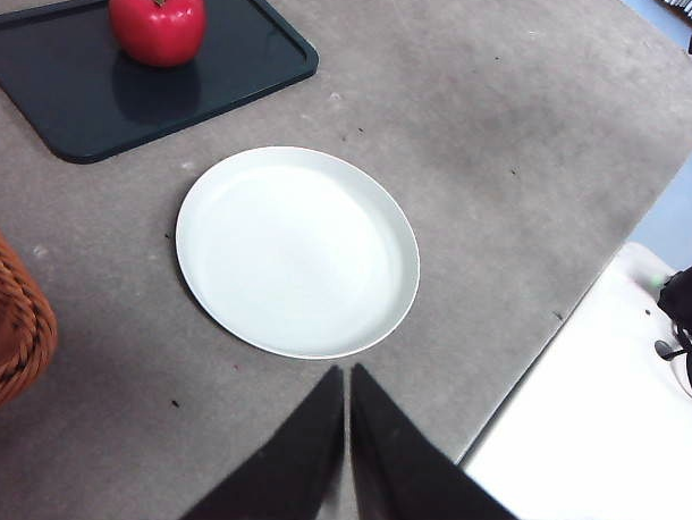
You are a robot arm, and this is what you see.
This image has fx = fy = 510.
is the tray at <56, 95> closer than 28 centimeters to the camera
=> no
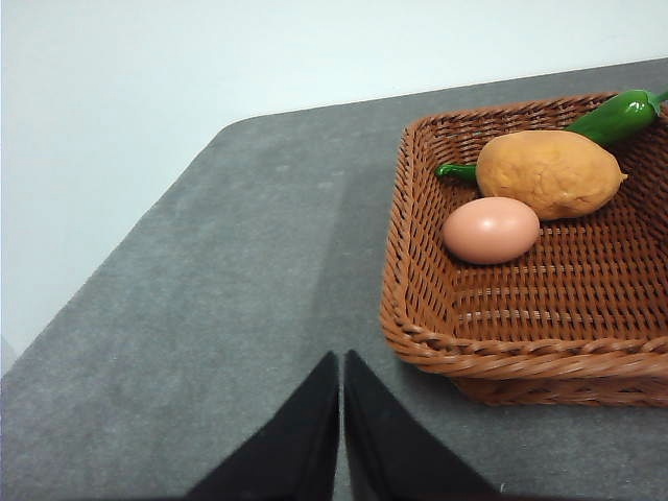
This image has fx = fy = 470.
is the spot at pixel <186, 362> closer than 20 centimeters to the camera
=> no
